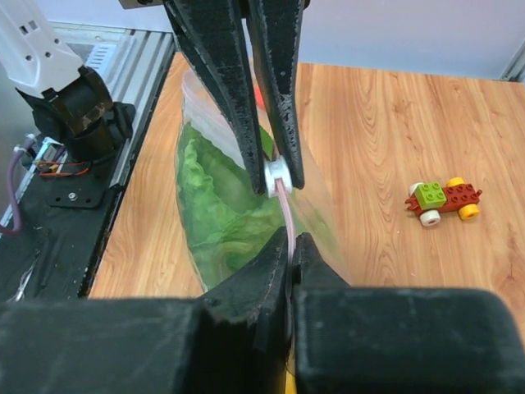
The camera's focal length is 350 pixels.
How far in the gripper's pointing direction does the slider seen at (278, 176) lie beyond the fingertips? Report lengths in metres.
0.009 m
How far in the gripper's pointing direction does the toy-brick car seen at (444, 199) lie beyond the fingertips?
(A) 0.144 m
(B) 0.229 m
B
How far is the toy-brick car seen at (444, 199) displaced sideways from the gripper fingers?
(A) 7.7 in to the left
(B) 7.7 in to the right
B
